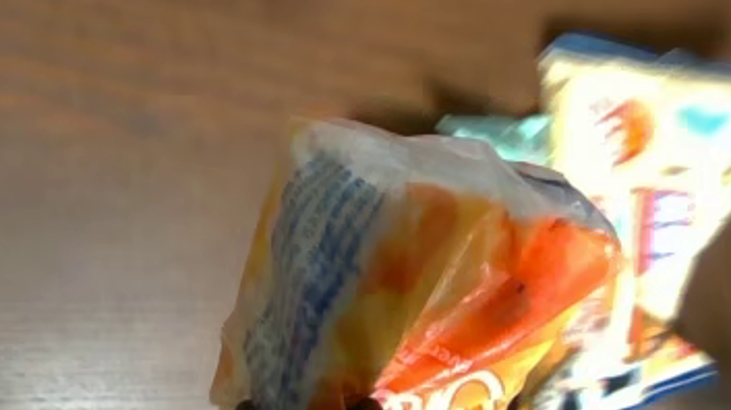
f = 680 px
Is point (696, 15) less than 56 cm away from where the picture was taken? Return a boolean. true
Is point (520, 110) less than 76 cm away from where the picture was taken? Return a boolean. true
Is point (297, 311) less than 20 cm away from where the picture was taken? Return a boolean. true
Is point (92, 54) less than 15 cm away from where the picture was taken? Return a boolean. false
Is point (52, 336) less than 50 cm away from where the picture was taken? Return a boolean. true
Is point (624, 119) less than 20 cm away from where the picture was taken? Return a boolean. false
